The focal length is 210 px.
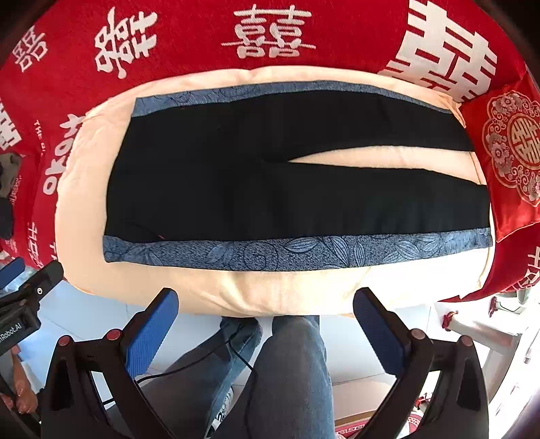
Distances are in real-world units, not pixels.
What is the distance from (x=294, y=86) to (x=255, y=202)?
250mm

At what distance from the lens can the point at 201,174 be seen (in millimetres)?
299

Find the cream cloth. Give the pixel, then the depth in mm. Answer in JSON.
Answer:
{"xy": [219, 290], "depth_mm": 305}

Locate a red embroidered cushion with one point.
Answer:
(509, 155)

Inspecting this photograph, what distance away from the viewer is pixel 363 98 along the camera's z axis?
31.2cm

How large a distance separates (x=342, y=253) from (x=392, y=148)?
0.21m

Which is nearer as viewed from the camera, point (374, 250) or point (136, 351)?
point (136, 351)

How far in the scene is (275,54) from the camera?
0.32 meters

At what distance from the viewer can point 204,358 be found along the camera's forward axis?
1.175 feet

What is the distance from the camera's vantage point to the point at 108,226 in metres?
0.28

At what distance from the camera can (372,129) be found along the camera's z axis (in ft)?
0.97

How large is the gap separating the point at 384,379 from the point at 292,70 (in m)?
1.28

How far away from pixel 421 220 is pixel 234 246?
286 mm

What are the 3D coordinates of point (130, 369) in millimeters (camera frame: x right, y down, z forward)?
(-56, 59, 56)

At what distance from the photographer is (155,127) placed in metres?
0.32

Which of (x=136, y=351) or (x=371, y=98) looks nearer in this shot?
(x=136, y=351)

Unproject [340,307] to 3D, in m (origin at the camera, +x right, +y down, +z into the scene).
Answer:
(0.119, 0.129, 0.297)

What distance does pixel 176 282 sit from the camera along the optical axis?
303 mm

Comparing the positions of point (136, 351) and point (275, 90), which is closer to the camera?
point (136, 351)
